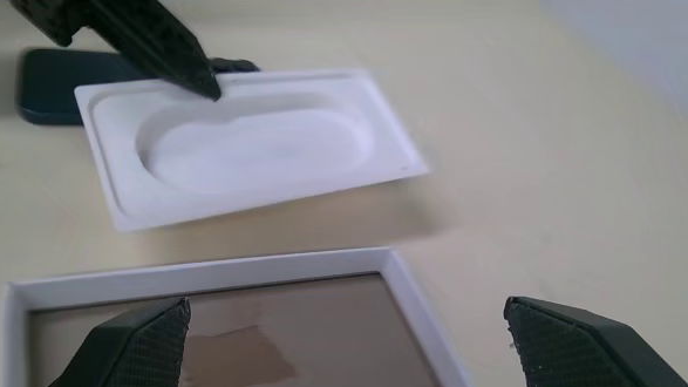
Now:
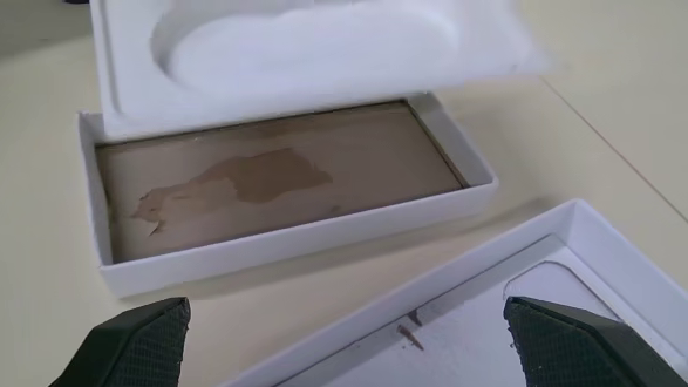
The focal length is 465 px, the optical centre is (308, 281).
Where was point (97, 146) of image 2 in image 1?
[33, 312]
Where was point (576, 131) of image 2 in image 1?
hidden
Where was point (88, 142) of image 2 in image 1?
[19, 312]
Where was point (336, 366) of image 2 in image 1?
out of view
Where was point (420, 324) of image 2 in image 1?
out of view
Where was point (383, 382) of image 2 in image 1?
out of view
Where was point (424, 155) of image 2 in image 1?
[399, 343]
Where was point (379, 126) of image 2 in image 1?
[352, 303]
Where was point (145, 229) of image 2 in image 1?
out of view
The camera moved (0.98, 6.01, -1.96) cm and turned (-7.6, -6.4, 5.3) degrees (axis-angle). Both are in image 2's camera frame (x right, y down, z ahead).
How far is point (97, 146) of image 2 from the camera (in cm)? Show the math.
Same point in image 1: (33, 312)
Lens distortion: small
Without the rotation = (33, 312) rotated by (7.6, 6.4, -5.3) degrees = (101, 272)
Parallax in y = 272 - 146 = 126 px
Pixels from centre = 272 - 281 = -9 px
Depth = (focal length * move down - pixels from centre * move ahead) / parallax = (465 * 6.01 - (-9) * (-1.96)) / 126 = (2794.65 - 17.64) / 126 = 2777.01 / 126 = 22.0 cm
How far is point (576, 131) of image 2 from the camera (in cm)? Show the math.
Same point in image 1: hidden, so can't triangulate
Estimated depth: about 26.0 cm
